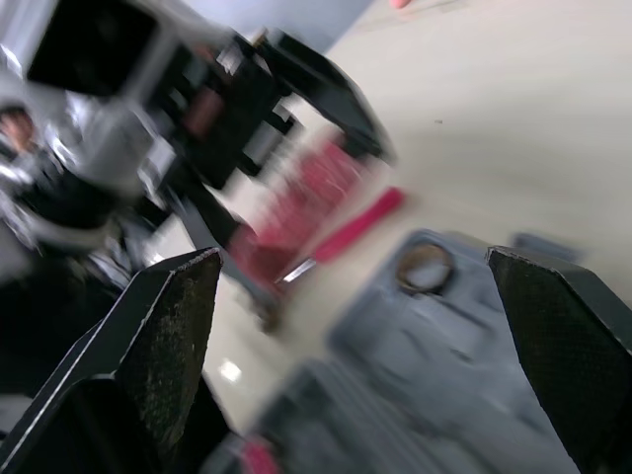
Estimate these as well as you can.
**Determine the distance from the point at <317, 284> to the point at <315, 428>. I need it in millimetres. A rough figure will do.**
Measured point to point, the point at <317, 284> and the point at <315, 428> are 126 millimeters apart.

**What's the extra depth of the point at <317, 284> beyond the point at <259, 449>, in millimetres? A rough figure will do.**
Subtracting the depth of the point at <259, 449> from that of the point at <317, 284> gives 83 millimeters.

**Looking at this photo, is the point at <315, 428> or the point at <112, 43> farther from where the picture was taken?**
Comparing how far the point at <315, 428> and the point at <112, 43> are from the camera, the farther is the point at <315, 428>.

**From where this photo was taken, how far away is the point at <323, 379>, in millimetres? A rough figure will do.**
The point at <323, 379> has a depth from the camera of 267 millimeters.

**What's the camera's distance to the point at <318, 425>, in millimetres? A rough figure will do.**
The point at <318, 425> lies at roughly 257 millimeters from the camera.

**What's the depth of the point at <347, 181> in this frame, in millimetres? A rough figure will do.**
Looking through the camera, the point at <347, 181> is about 132 millimeters away.

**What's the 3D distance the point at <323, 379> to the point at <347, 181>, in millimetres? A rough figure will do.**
The straight-line distance between the point at <323, 379> and the point at <347, 181> is 178 millimeters.

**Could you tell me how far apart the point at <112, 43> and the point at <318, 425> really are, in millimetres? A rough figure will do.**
The distance separating the point at <112, 43> and the point at <318, 425> is roughly 240 millimeters.

